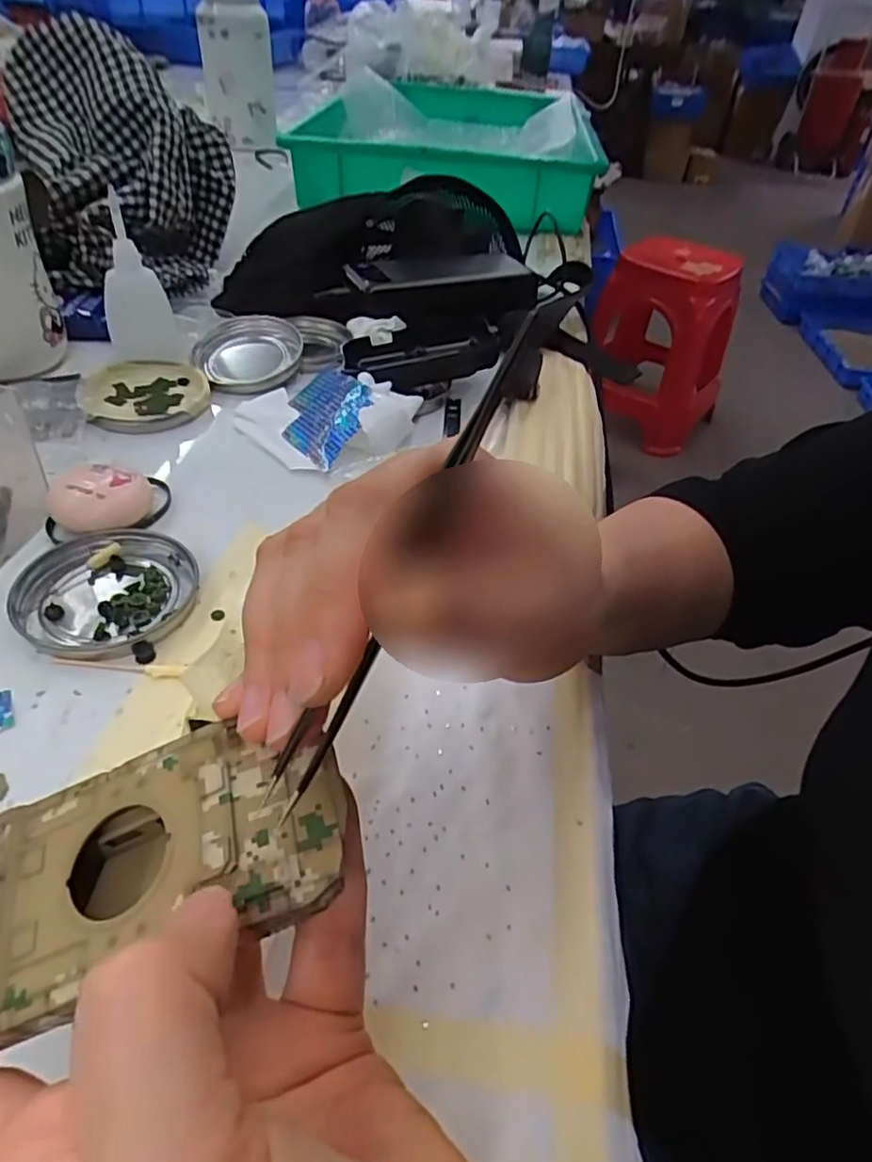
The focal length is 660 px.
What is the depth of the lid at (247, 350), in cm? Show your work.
Opposite edges: (191, 354), (302, 354)
True span ≈ 8.1 cm
Apparent span = 302 - 191 = 111 px
Depth = focal length * true span / apparent span = 660 * 8.1 / 111 = 48.2 cm
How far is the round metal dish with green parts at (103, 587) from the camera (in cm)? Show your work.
Opposite edges: (7, 607), (199, 584)
True span ≈ 9.1 cm
Apparent span = sqrt((199 - 7)^2 + (607 - 584)^2) = 193 px
Depth = focal length * true span / apparent span = 660 * 9.1 / 193 = 31.1 cm
